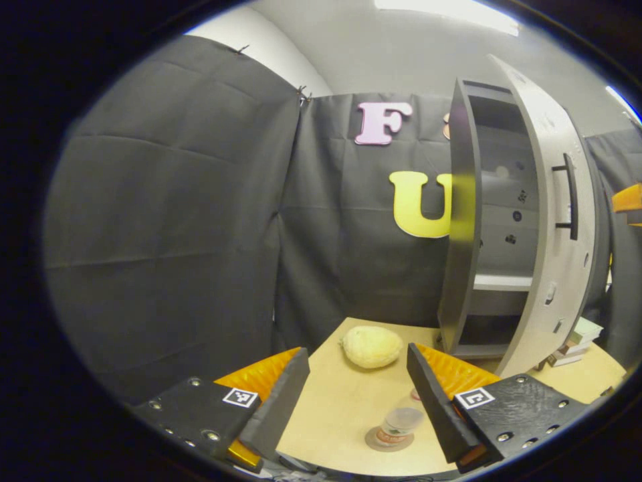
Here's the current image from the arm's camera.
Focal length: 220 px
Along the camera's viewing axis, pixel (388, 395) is 40.9 centimeters out.
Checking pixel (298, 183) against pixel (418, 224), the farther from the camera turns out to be pixel (298, 183).
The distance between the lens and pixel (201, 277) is 72.1 centimeters.
